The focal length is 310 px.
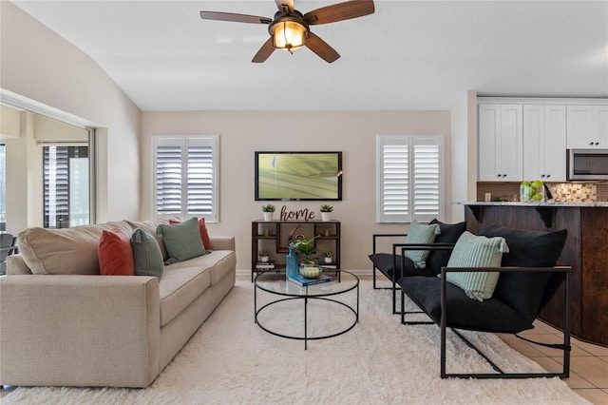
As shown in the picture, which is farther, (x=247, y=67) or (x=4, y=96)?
(x=247, y=67)

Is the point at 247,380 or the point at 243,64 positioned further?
the point at 243,64

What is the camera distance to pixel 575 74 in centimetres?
375

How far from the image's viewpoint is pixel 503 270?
1827 mm

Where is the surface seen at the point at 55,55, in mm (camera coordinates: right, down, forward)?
(-2414, -1426, 3010)

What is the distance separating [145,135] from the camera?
4.66m

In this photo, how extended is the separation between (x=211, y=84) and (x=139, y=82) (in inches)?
35.7

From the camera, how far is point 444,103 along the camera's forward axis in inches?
174

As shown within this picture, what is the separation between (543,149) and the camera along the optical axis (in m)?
4.28

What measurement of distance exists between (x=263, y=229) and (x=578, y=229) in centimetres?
354

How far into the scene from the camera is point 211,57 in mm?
3449

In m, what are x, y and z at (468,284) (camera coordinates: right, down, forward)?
(1.08, 0.54, 2.02)

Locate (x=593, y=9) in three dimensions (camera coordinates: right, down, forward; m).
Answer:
(2.56, -1.70, 2.74)

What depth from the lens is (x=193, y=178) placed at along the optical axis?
4.62 m

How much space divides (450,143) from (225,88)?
131 inches

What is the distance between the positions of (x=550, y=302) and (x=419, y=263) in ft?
3.66

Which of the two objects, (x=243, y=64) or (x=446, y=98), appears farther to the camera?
(x=446, y=98)

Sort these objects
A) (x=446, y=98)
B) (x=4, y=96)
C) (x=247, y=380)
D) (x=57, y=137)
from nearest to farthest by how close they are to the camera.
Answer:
(x=247, y=380) → (x=4, y=96) → (x=57, y=137) → (x=446, y=98)

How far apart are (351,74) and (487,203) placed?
2141 millimetres

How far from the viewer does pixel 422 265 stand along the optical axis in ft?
10.0

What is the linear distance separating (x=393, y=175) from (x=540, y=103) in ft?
7.18

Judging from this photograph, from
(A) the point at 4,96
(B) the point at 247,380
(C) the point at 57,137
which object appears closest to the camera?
(B) the point at 247,380

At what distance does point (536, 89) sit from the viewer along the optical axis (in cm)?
411
